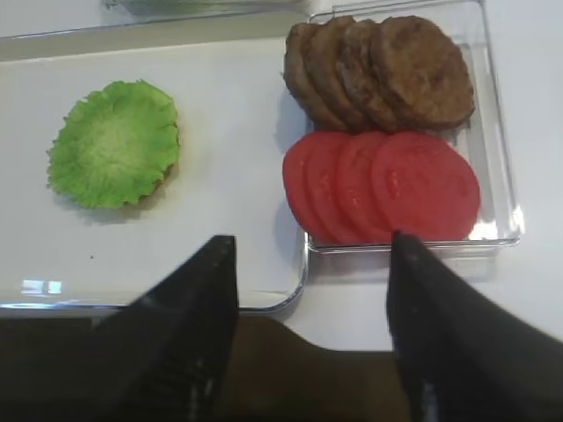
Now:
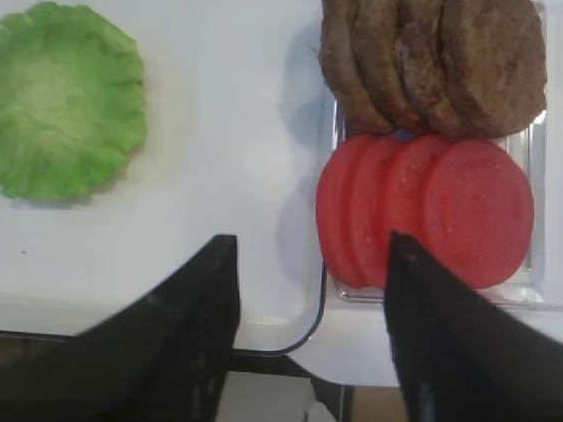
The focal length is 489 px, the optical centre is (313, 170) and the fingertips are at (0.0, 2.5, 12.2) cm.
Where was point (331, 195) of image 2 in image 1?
[295, 171]
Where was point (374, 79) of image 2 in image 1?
[322, 86]
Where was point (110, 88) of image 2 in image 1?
[155, 131]
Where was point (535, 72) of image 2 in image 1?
[460, 84]
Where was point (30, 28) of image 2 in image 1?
[105, 99]
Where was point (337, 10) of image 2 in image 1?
[293, 45]
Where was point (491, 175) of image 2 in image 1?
[432, 158]
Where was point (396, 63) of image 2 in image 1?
[337, 75]
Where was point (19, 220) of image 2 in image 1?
[90, 233]
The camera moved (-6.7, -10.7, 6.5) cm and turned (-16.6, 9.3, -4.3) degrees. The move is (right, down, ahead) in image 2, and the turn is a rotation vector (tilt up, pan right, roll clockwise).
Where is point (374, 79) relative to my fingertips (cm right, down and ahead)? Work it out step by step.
Same point in image 1: (322, 86)
Lens distortion: small
With the camera's turn undone = (322, 86) rotated by (16.6, -9.3, 4.3) degrees = (251, -76)
Disparity in y = -76 - 79 = -155 px
Pixels from centre = -76 - 170 = -246 px
Depth = (focal length * move down - pixels from centre * move ahead) / disparity = (489 * (-10.7) - (-246) * 6.5) / (-155) = (-5232.3 - (-1599)) / (-155) = -3633.3 / (-155) = 23.4 cm
Right of the camera = (x - centre x) * depth / focal length = (374 - 313) * 23.4 / 489 = 2.9 cm
Down from the camera = (y - centre y) * depth / focal length = (79 - 170) * 23.4 / 489 = -4.4 cm
From the fingertips = (right, down, depth) - fingertips = (2.9, -4.4, 23.4) - (0.0, 2.5, 12.2) = (2.9, -6.9, 11.2) cm
Would the fingertips close on that exact spot? no
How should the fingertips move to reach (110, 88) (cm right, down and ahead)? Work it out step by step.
Same point in image 1: (155, 131)
Lens distortion: small
With the camera's turn undone = (155, 131) rotated by (16.6, -9.3, 4.3) degrees = (55, -46)
Disparity in y = -46 - 88 = -134 px
Pixels from centre = -46 - 170 = -216 px
Depth = (focal length * move down - pixels from centre * move ahead) / disparity = (489 * (-10.7) - (-216) * 6.5) / (-134) = (-5232.3 - (-1404)) / (-134) = -3828.3 / (-134) = 28.6 cm
Right of the camera = (x - centre x) * depth / focal length = (110 - 313) * 28.6 / 489 = -11.9 cm
Down from the camera = (y - centre y) * depth / focal length = (88 - 170) * 28.6 / 489 = -4.8 cm
From the fingertips = (right, down, depth) - fingertips = (-11.9, -4.8, 28.6) - (0.0, 2.5, 12.2) = (-11.9, -7.3, 16.4) cm
Would the fingertips close on that exact spot? no
